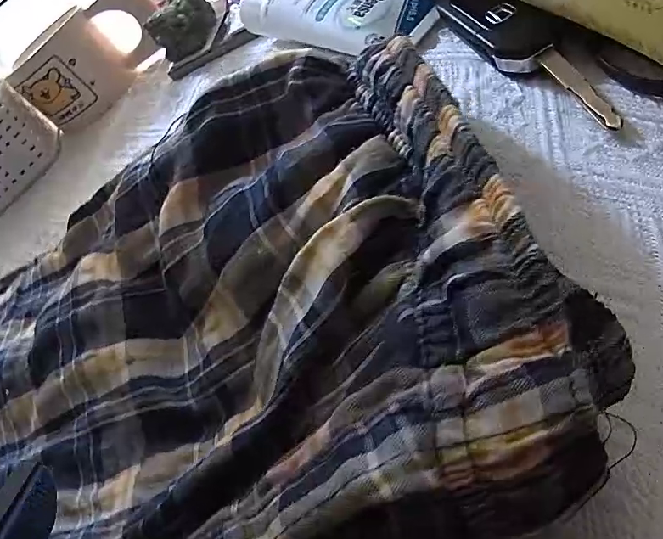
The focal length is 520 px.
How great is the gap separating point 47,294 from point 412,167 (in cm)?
15.9

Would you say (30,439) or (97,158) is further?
(97,158)

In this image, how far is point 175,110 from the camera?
1.032 feet

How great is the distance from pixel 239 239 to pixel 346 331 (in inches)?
1.93

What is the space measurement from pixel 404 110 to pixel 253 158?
0.177ft

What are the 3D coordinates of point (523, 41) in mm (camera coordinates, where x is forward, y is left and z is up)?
(183, -79, 90)

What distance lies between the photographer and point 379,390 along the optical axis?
0.321 feet

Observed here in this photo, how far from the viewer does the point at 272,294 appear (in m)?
0.145

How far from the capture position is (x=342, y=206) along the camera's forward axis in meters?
0.130

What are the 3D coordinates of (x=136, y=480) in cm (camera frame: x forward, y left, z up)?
(13.8, 5.6, -6.3)

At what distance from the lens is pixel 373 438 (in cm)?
9.0

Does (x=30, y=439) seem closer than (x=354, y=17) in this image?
Yes

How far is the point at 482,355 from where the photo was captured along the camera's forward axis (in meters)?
0.090

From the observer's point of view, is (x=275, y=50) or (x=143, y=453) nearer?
(x=143, y=453)

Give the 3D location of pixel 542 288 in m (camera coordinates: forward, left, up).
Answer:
(0.092, -0.040, -0.002)

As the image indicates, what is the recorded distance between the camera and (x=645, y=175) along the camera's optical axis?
0.144 meters

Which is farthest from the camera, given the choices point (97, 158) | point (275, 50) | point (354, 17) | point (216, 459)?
point (97, 158)

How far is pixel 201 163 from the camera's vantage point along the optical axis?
0.169m

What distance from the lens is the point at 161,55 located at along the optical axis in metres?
0.399

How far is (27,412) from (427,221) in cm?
16.3

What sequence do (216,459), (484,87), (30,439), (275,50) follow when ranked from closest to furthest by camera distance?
(216,459)
(30,439)
(484,87)
(275,50)

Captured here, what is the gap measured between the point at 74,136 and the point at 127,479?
34.7cm

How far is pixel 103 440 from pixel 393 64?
15.0 cm
